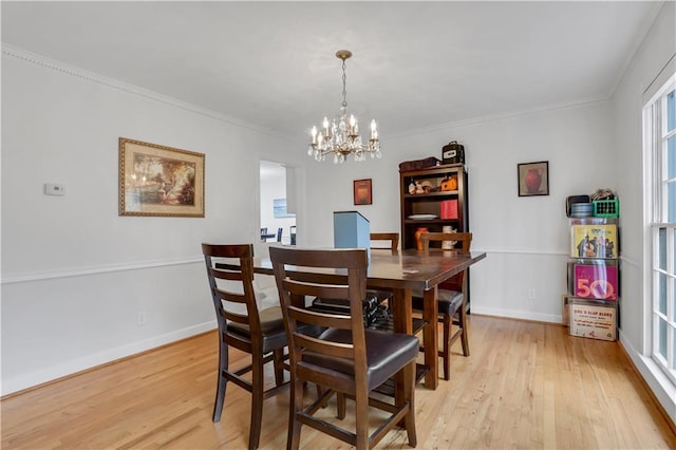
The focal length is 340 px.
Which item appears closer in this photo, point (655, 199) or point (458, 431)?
point (458, 431)

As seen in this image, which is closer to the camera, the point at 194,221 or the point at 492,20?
the point at 492,20

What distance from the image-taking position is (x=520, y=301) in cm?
388

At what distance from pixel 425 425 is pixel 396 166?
134 inches

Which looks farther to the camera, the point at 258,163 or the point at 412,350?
the point at 258,163

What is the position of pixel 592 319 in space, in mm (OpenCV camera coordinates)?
(2356, 877, 3189)

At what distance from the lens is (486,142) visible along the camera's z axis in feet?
13.3

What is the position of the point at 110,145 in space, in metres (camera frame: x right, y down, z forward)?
(-1.89, -0.66, 2.86)

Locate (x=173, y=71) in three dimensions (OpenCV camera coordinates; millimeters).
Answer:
(-1295, -1212, 2711)

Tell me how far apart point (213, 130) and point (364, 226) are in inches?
91.9

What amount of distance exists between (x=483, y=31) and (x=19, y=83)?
3155 mm

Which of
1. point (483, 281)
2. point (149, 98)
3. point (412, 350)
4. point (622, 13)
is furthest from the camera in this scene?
point (483, 281)

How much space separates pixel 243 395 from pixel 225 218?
2.08 m

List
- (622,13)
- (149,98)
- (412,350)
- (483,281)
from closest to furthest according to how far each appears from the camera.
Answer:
1. (412,350)
2. (622,13)
3. (149,98)
4. (483,281)

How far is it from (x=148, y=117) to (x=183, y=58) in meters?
0.89

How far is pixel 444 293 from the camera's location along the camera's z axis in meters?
2.61

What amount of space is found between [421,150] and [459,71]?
173 centimetres

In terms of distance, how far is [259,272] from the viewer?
71.2 inches

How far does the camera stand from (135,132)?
3.03m

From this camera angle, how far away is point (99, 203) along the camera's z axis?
2791mm

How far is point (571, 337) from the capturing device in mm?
3229

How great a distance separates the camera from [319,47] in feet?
7.69

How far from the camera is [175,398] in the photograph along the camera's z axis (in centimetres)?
221
